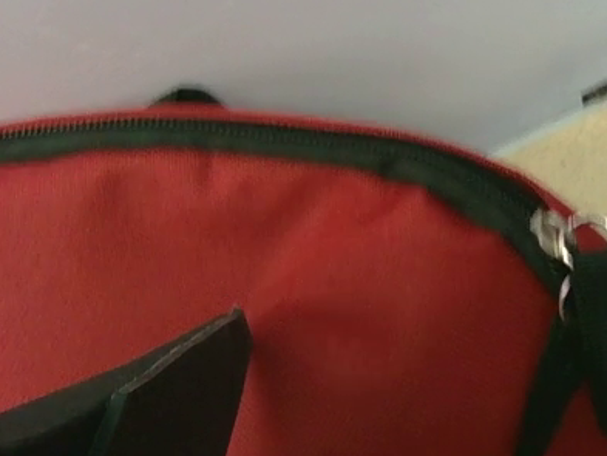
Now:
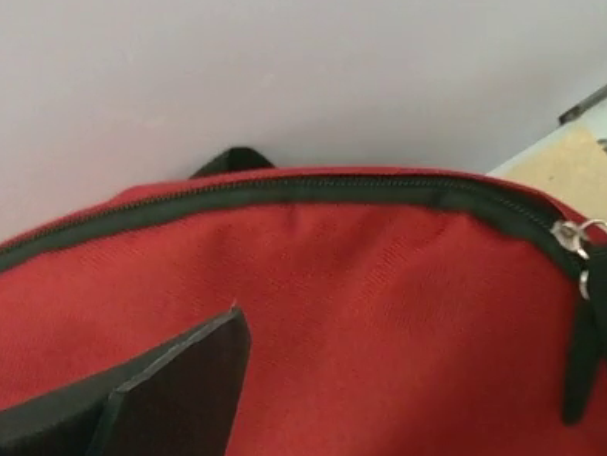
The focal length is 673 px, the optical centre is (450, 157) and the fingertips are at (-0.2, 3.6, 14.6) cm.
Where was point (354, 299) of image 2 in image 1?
[277, 282]
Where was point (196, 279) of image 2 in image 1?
[79, 234]
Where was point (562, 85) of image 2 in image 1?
[589, 58]
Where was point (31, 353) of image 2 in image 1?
out of view
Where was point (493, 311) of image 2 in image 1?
[448, 321]
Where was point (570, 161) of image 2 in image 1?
[588, 148]
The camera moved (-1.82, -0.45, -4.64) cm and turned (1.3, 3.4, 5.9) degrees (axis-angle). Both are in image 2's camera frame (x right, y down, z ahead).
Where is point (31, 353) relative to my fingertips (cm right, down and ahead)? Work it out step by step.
Same point in image 1: out of view, so can't triangulate
Depth by eye ~ 18.3 cm
Right of the camera ~ -11.6 cm
Down from the camera ~ 5.4 cm
From the fingertips = (right, down, depth) - fingertips = (-11.6, 5.4, 18.3) - (-0.2, 3.6, 14.6) = (-11.4, 1.8, 3.7) cm
Between the fingers? no
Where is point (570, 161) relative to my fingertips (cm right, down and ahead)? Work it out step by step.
Same point in image 1: (588, 148)
Lens distortion: small
Corrected for the turn = (588, 148) rotated by (-1.3, -3.4, -5.9) degrees = (546, 151)
Shift in x = 546 - 570 = -24 px
Pixels from centre = 546 - 450 = 96 px
Depth = (focal length * move right - pixels from centre * move ahead) / shift = (673 * (-1.82) - 96 * (-4.64)) / (-24) = (-1224.86 - (-445.44)) / (-24) = -779.42 / (-24) = 32.5 cm
Right of the camera = (x - centre x) * depth / focal length = (570 - 450) * 32.5 / 673 = 5.8 cm
Down from the camera = (y - centre y) * depth / focal length = (161 - 157) * 32.5 / 673 = 0.2 cm
From the fingertips = (right, down, depth) - fingertips = (5.8, 0.2, 32.5) - (-0.2, 3.6, 14.6) = (6.0, -3.4, 17.9) cm
Between the fingers? no
